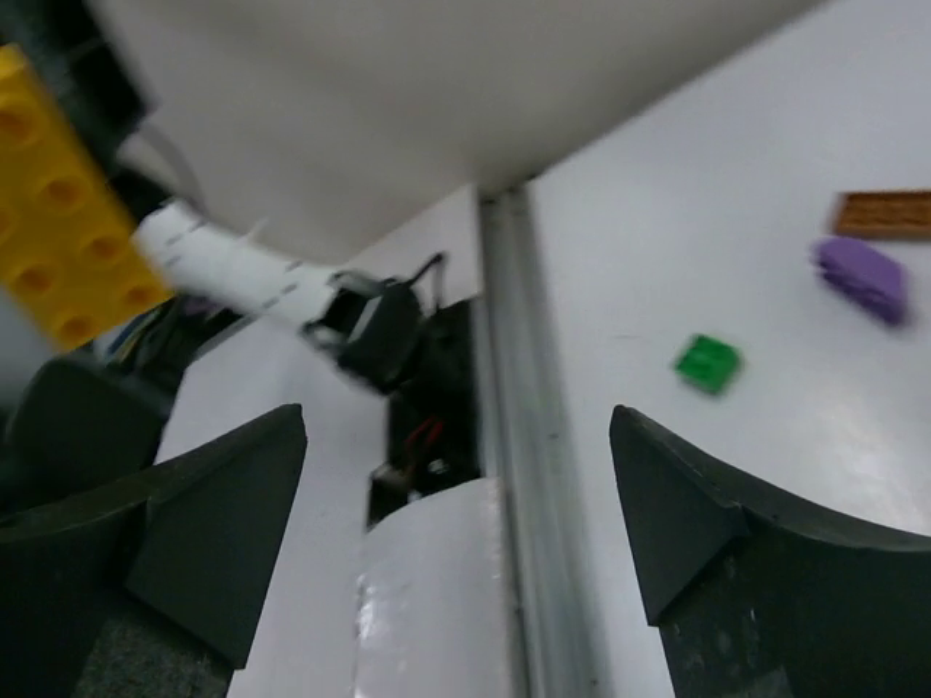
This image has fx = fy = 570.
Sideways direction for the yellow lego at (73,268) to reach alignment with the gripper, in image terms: right.
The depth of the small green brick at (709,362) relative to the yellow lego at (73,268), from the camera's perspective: farther.
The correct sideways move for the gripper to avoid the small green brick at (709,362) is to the left.
